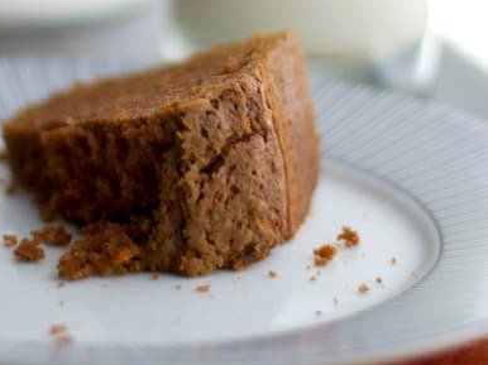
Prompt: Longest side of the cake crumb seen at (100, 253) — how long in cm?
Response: 1.9

